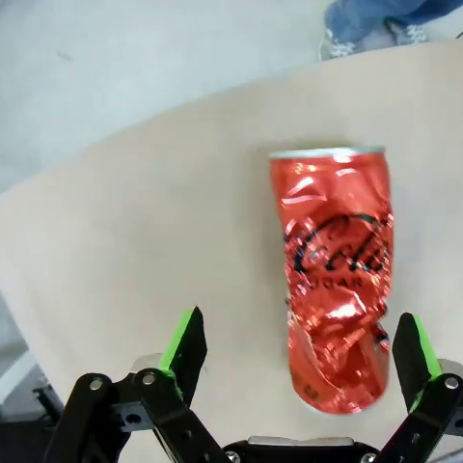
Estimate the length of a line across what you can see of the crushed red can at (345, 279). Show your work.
True size ~ 4.5 cm
Edges: (288, 285), (390, 275)
Size in pixels = sqrt((390 - 288)**2 + (285 - 275)**2) = 102 px
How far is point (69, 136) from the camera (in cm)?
104.0
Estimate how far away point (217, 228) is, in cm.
18.2
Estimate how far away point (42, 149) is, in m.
1.046
